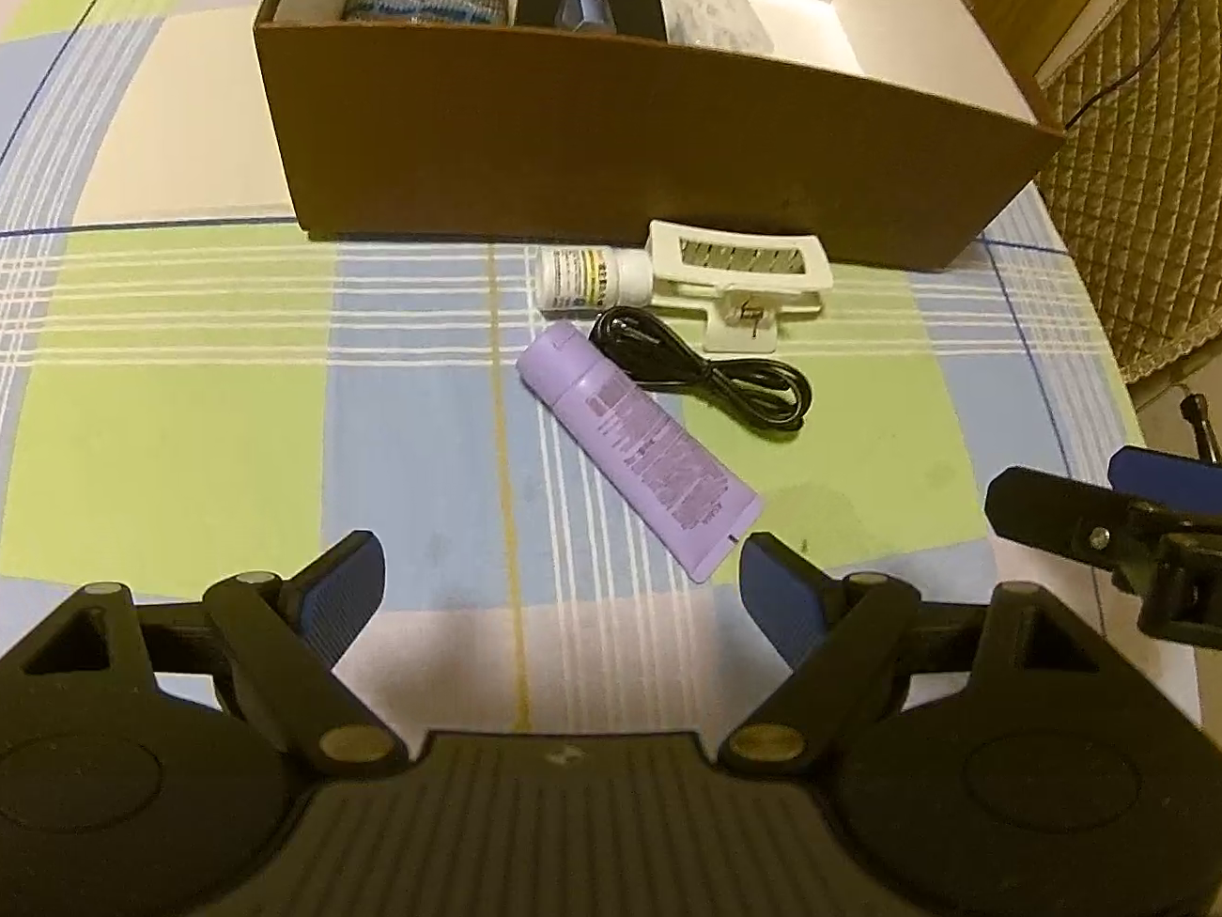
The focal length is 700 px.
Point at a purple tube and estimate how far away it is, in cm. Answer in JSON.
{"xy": [693, 504], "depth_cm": 26.2}
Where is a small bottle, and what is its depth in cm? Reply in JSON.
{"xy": [579, 278], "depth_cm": 28.6}
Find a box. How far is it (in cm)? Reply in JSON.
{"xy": [887, 130], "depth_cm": 25.0}
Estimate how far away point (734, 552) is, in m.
0.267
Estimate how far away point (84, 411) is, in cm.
24.9
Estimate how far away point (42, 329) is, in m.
0.261
